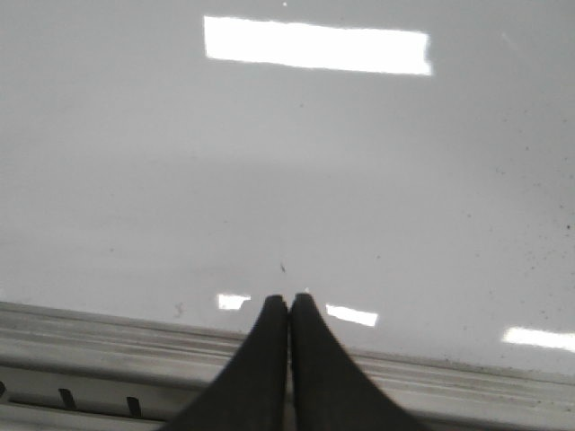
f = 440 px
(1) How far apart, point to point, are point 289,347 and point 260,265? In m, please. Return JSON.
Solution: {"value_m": 0.084}
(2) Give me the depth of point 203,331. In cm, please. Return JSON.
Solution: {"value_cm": 16.9}
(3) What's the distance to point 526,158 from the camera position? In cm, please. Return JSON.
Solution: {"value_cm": 17.4}
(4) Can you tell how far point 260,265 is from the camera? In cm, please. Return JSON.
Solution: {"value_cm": 17.1}
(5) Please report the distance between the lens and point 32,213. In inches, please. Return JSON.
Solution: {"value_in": 6.7}
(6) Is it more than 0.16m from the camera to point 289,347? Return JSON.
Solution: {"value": false}
